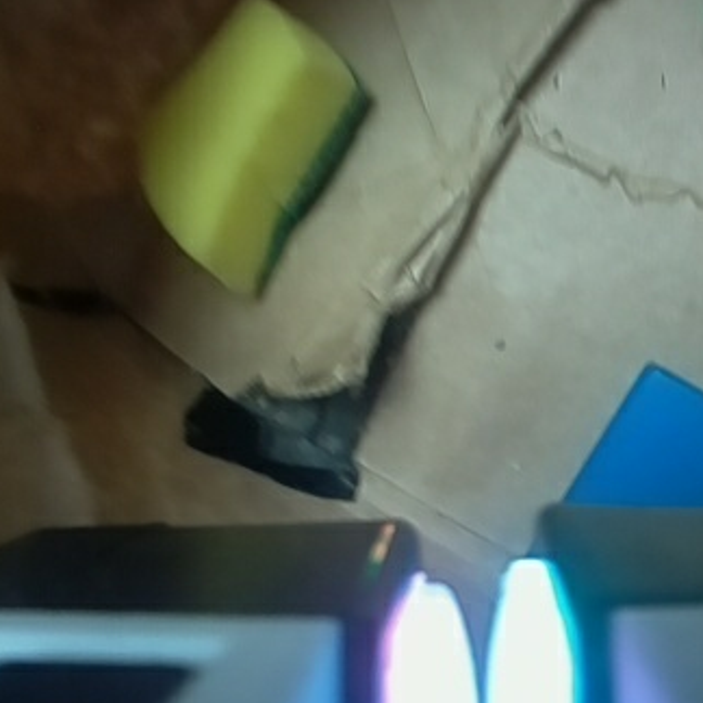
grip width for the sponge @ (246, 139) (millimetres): 43
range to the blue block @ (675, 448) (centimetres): 14.7
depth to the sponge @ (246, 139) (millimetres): 162
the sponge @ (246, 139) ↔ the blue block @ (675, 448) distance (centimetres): 11.5
